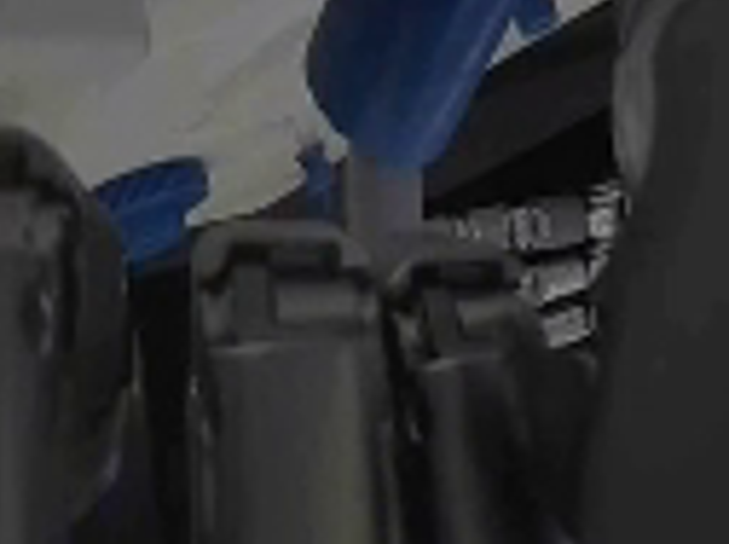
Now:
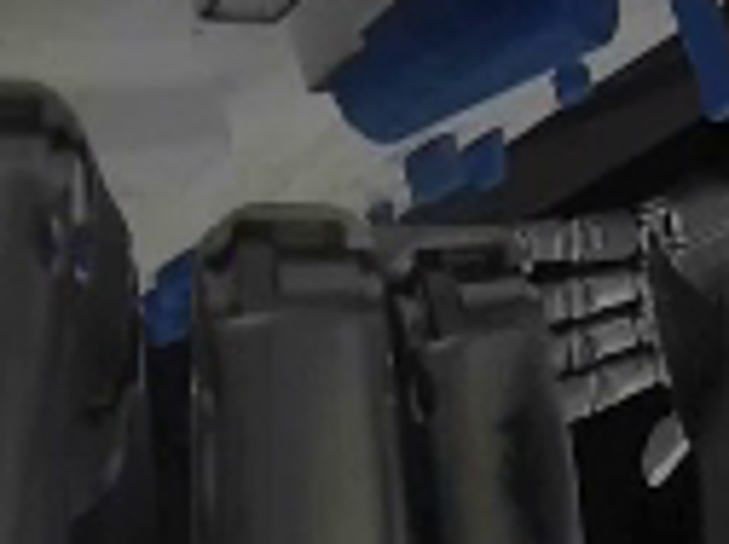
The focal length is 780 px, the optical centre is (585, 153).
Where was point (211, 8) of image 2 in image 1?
out of view
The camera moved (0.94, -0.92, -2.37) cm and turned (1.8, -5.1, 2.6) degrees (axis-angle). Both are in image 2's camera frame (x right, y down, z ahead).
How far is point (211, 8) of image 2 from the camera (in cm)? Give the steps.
Match in image 1: out of view, so can't triangulate
Depth ≈ 13.1 cm
